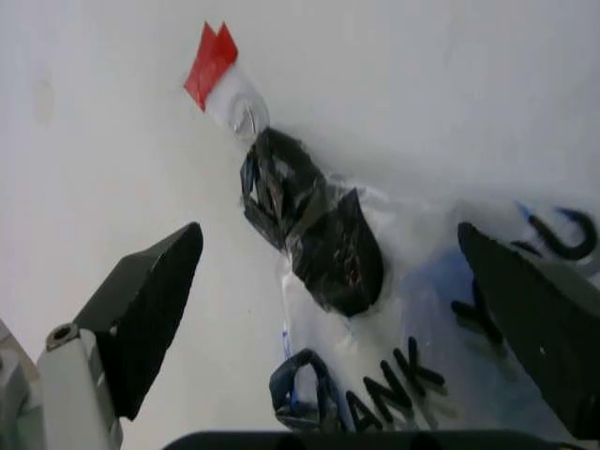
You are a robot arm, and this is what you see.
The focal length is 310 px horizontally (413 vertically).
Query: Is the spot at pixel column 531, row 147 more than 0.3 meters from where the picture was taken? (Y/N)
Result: N
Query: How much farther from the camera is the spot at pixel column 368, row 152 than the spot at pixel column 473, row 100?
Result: approx. 0.036 meters
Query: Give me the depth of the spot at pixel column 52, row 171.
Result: approx. 0.404 meters
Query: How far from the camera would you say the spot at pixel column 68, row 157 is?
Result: approx. 0.379 meters
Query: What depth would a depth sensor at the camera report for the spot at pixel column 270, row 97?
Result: approx. 0.235 meters
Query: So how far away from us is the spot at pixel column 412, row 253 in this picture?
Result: approx. 0.195 meters
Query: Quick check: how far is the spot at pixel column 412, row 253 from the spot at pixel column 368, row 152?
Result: approx. 0.060 meters
